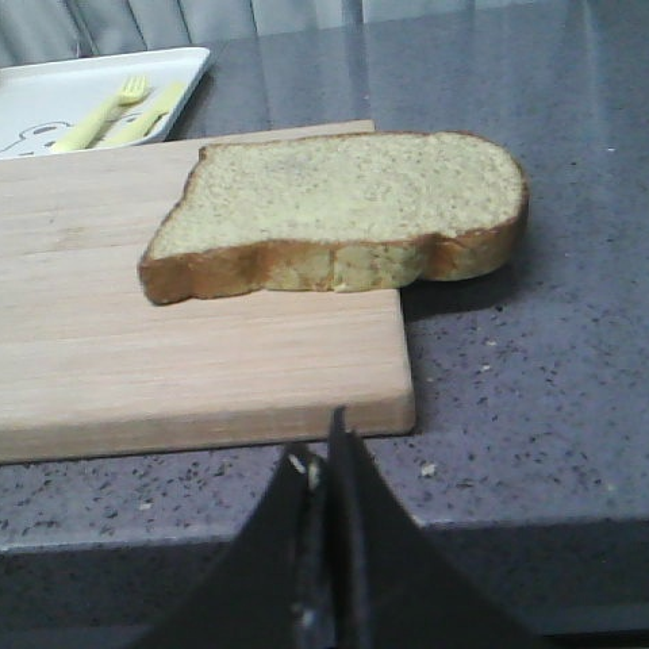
With the bread as reference, answer right or left: where is the cutting board at pixel column 29, row 350 in the image? Answer in JSON.
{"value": "left"}
To get the cutting board at pixel column 29, row 350 to the bread, which way does it have to go in the frame: down or up? Answer in JSON.
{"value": "up"}
